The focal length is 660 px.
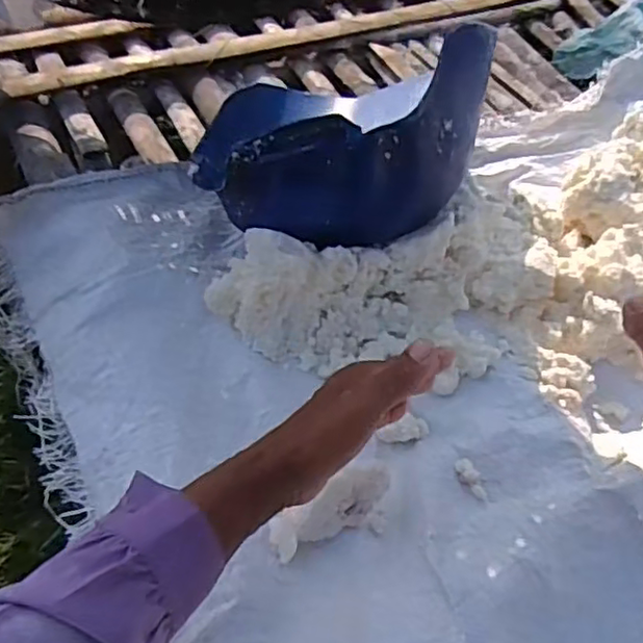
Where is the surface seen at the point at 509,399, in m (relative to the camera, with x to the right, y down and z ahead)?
(0.180, 0.074, 0.627)

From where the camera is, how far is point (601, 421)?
633 millimetres

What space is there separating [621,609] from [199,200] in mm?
580

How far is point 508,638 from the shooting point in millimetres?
470

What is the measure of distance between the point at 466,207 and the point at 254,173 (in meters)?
0.218

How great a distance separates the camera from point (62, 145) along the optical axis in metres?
0.822

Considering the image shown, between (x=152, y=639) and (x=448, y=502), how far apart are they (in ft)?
0.951

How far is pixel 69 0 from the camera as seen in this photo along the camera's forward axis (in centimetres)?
80.6

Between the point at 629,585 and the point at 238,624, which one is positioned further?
the point at 629,585

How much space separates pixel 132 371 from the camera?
1.950 feet

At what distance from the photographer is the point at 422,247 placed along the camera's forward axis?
0.636 metres

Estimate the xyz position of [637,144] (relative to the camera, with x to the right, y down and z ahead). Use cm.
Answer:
(36.9, -20.7, 76.7)

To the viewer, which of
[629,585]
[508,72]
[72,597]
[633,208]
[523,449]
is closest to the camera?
[72,597]

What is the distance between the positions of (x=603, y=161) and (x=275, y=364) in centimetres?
43.5

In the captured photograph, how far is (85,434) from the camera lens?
58.1 cm

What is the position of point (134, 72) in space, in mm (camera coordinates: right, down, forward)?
(-264, -352, 927)

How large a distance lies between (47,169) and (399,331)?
0.455m

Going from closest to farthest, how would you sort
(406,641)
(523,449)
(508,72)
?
(406,641) < (523,449) < (508,72)

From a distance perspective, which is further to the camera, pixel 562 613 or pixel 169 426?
pixel 169 426

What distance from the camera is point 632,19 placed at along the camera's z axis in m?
0.997

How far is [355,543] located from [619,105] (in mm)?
740

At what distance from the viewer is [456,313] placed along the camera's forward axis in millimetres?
679

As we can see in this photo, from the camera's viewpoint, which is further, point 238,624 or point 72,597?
point 238,624
